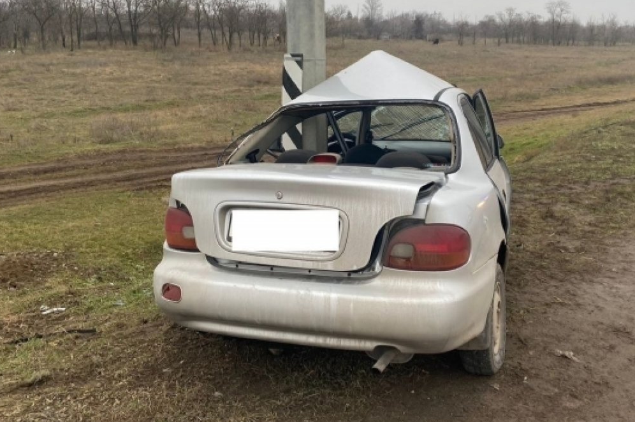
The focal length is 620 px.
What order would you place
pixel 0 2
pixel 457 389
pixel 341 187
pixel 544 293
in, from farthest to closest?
pixel 0 2 > pixel 544 293 > pixel 457 389 > pixel 341 187

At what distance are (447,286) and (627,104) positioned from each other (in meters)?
24.3

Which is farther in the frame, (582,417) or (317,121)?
(317,121)

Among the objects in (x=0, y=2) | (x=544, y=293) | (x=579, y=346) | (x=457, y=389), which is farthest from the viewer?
(x=0, y=2)

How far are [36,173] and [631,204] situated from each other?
10098 mm

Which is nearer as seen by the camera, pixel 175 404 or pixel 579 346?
pixel 175 404

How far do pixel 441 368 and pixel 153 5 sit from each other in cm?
6737

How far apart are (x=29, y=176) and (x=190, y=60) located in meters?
35.6

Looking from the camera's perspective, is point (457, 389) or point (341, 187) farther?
point (457, 389)

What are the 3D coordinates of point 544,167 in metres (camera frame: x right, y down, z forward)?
(3.37, -0.65, 9.39)

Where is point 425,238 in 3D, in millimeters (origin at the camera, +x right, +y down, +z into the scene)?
(455, 117, 2648)

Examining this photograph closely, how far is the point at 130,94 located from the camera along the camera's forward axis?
26.0 metres

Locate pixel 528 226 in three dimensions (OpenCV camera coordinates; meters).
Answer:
(2.13, 0.16, 6.38)

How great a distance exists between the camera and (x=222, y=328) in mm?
2852

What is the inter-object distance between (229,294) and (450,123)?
1663 millimetres

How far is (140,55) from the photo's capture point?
157ft

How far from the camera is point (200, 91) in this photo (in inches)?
1097

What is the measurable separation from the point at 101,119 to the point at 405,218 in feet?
59.0

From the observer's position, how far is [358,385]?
10.2 feet

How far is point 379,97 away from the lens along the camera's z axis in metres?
3.80

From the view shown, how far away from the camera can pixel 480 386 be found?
319 cm

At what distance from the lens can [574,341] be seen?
3.81 m

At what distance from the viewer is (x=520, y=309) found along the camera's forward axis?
4325mm
